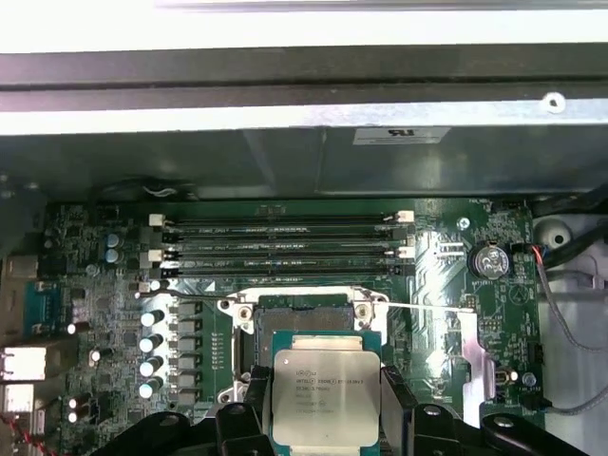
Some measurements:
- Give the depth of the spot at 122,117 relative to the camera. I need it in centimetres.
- Roughly 8.4 cm from the viewpoint.
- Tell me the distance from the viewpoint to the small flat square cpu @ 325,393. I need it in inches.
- 5.8 in from the camera.
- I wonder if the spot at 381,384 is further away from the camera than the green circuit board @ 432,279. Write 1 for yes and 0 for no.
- 0
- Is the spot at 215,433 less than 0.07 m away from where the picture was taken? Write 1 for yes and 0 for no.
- 0
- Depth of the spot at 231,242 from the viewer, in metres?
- Estimated at 0.228 m.
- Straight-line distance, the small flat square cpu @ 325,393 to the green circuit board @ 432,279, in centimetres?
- Roughly 11.2 cm in a straight line.
